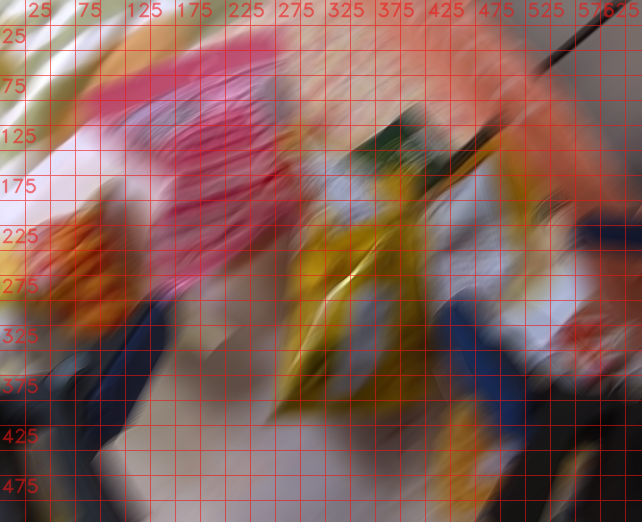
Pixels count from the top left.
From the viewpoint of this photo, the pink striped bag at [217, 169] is 13.6 cm away.
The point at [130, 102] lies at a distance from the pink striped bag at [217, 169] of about 5.8 cm.
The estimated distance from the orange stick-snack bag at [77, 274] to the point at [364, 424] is 16.1 cm.
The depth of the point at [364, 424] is 18.6 cm.
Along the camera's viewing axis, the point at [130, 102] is 13.7 cm out.
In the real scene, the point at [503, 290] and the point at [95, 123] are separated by 19.1 cm, point to point.
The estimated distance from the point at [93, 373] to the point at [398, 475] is 18.2 cm.
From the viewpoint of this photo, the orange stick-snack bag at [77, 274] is 11.9 cm away.
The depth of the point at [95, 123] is 13.5 cm.
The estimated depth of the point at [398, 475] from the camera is 18.4 cm.
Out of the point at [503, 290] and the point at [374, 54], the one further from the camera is the point at [374, 54].
